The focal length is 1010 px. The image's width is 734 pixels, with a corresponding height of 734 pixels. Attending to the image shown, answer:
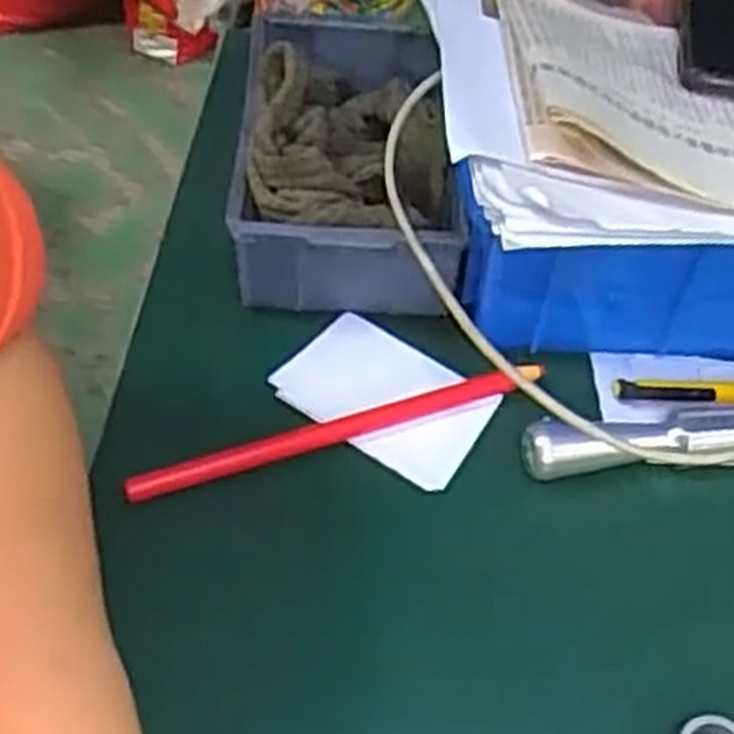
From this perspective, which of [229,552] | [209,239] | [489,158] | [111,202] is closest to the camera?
[489,158]

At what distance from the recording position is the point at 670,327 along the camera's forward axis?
0.417 metres

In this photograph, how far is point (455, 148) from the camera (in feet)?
1.122

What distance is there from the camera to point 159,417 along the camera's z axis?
39.2cm

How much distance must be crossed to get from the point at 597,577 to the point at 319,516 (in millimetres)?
106

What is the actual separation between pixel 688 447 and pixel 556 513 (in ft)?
0.193

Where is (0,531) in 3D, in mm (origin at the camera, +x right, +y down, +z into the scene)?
(-93, 42, 267)

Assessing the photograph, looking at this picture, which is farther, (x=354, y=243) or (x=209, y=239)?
(x=209, y=239)

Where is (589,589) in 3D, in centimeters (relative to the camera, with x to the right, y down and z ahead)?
(8.2, 8.1, 36.2)

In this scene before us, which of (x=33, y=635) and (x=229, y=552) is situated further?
(x=229, y=552)

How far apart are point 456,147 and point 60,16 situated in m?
1.890

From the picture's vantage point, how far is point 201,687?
0.338 metres

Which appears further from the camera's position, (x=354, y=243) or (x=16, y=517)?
(x=354, y=243)

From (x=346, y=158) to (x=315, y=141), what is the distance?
1.4cm

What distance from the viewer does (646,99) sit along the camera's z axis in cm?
35.9

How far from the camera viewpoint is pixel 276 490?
38.6 cm

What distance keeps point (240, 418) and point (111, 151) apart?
1.454 m

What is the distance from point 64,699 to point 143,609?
0.113 meters

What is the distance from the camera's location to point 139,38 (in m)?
1.952

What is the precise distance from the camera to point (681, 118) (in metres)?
0.365

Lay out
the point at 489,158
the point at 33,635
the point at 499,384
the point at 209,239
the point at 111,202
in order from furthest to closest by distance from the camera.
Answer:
the point at 111,202, the point at 209,239, the point at 499,384, the point at 489,158, the point at 33,635

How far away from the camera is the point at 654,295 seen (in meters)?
0.401

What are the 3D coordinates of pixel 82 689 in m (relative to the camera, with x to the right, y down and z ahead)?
(-0.068, 0.077, 0.246)
